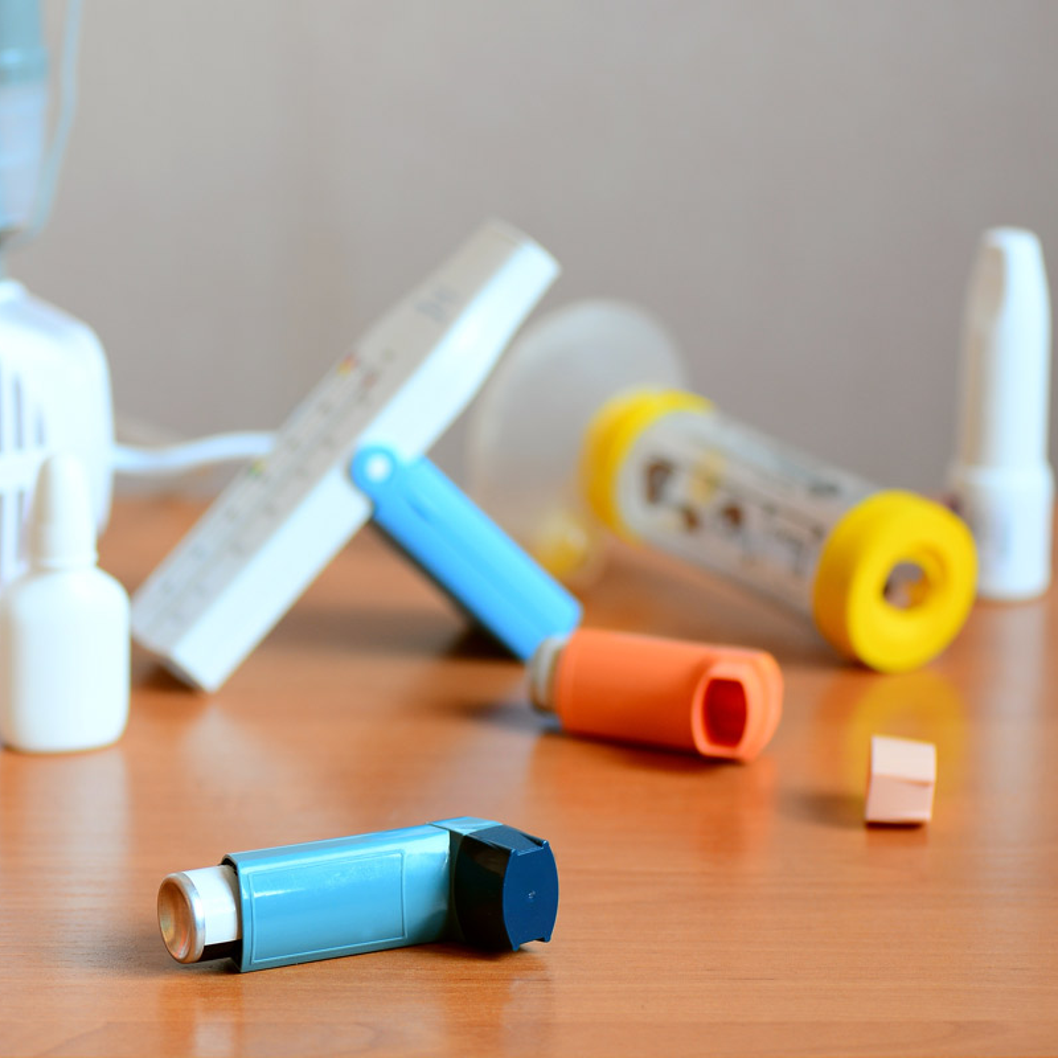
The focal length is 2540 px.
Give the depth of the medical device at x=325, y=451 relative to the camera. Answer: about 74.4 cm
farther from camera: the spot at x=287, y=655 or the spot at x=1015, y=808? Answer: the spot at x=287, y=655
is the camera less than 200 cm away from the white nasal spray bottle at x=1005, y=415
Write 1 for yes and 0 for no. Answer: 1
